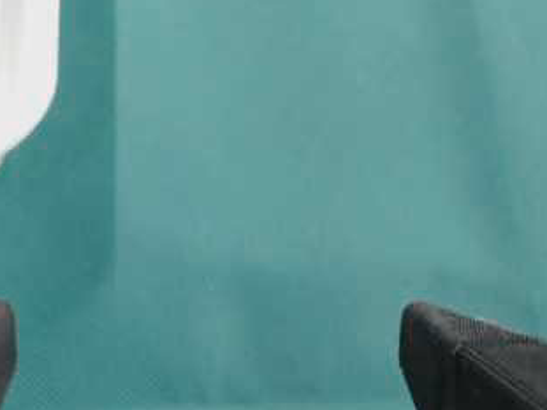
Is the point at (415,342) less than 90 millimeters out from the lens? No
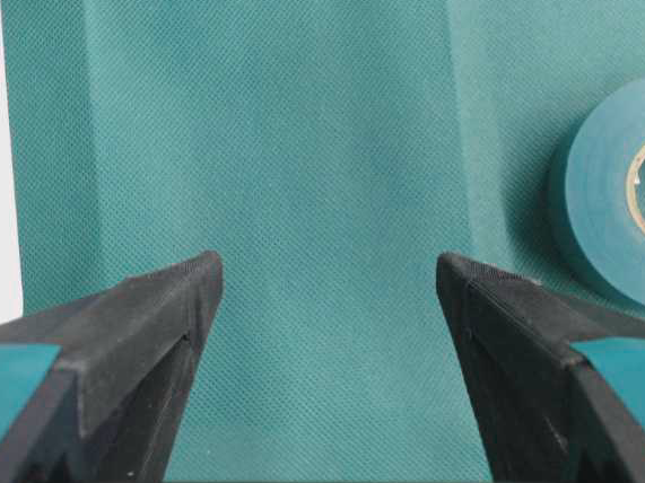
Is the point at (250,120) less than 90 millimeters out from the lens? No
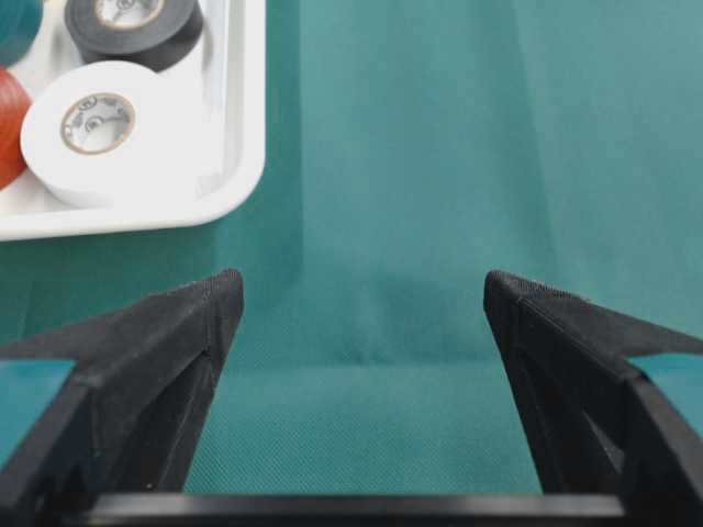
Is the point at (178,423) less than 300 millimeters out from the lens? Yes
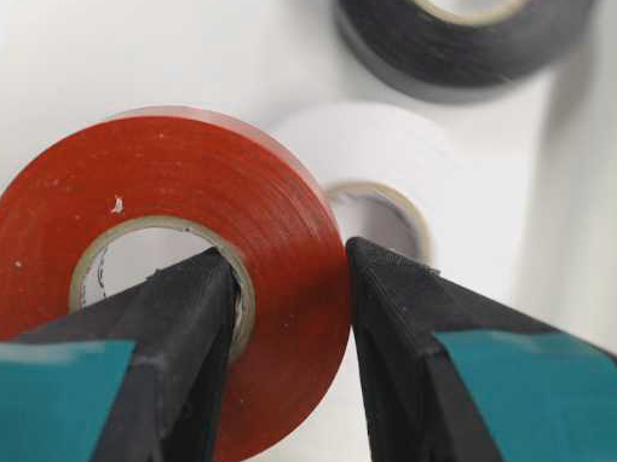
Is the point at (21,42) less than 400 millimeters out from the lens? Yes
